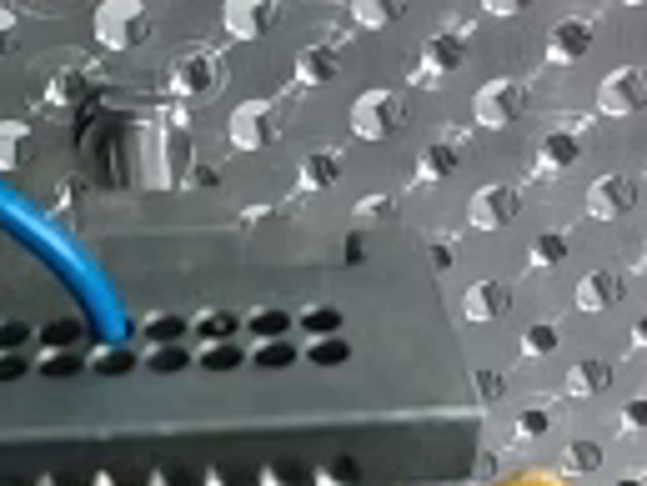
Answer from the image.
<question>How far off is the connector at (168,378) from whoever took this picture, in m? Tell me briefly.</question>
<answer>Approximately 0.118 m.</answer>
<question>I want to know how far the surface at (438,423) is from the camera. (in m) Tell me briefly.</question>
<answer>It's roughly 0.116 m from the lens.</answer>
<question>Camera-to-surface at (82,147) range, in m? Tell me briefly.</question>
<answer>Roughly 0.240 m from the viewpoint.</answer>
<question>Please verify whether the lens is less than 0.2 m from the surface at (463,122). Answer yes or no.</question>
<answer>No.</answer>
<question>distance camera the surface at (308,162)
(in m) Tell me briefly.</question>
<answer>I'd estimate 0.251 m.</answer>
<question>Give me the depth of the surface at (57,122). (in m) Tell me briefly.</question>
<answer>The surface at (57,122) sits about 0.239 m away.</answer>
<question>Determine the distance from the surface at (57,122) to the connector at (168,378). (in m) Tell me briefly.</question>
<answer>It's about 0.129 m.</answer>
